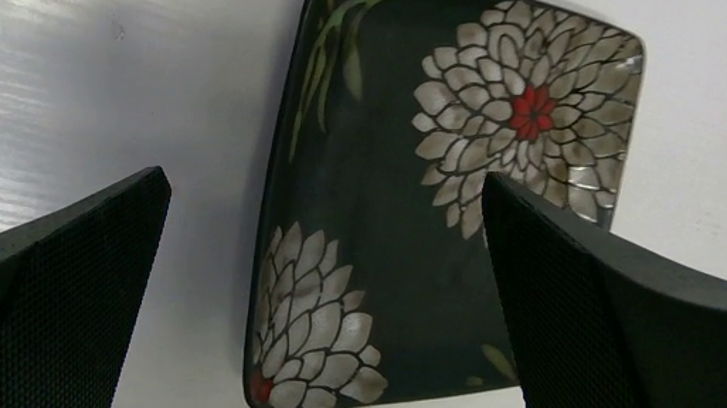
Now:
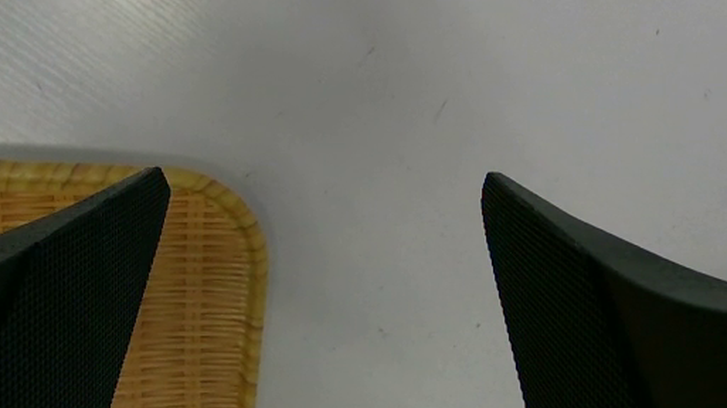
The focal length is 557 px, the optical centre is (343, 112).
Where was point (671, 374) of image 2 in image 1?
on the gripper
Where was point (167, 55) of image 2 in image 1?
[207, 321]
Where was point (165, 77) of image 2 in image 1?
[214, 344]
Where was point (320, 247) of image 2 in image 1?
[446, 401]
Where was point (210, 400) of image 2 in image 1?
out of view
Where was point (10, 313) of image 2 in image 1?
on the gripper
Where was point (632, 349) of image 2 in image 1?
on the gripper
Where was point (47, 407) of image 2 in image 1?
on the gripper
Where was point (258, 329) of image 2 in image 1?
out of view
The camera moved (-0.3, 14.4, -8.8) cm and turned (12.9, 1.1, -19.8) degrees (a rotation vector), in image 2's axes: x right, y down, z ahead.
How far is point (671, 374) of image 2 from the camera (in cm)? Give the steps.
Match in image 1: it moves with the camera, so can't triangulate
Estimated depth ≈ 6.3 cm
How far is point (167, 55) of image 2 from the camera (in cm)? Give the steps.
Match in image 1: (207, 321)
Lens distortion: small
Without the rotation = (207, 321) rotated by (-12.9, -1.1, 19.8) degrees = (87, 408)
Disparity in y = 408 − 55 = 353 px
Pixels from centre = 408 − 112 = 296 px
Depth = (focal length × move down − pixels from centre × move ahead) / disparity = (557 × 14.4 − 296 × (-8.8)) / 353 = (8020.8 − (-2604.8)) / 353 = 10625.6 / 353 = 30.1 cm
